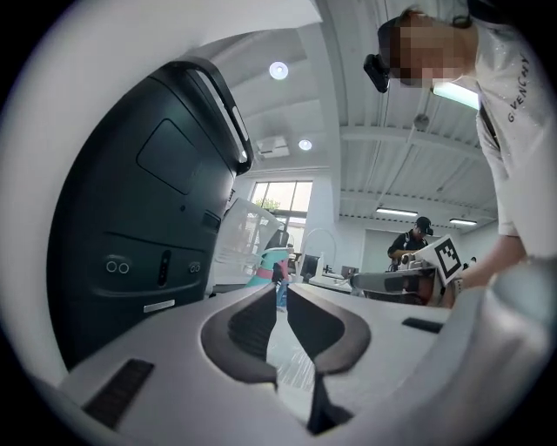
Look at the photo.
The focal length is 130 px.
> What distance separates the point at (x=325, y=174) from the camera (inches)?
I'd say 207.4in.
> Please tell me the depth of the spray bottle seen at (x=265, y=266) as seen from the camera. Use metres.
The depth is 0.242m.
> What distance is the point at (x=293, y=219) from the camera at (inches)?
Around 213.3in.
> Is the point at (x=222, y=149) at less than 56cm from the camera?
Yes
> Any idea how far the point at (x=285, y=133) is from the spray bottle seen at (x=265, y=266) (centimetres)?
approx 532.3cm
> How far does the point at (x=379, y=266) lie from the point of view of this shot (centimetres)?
376.7cm from the camera.
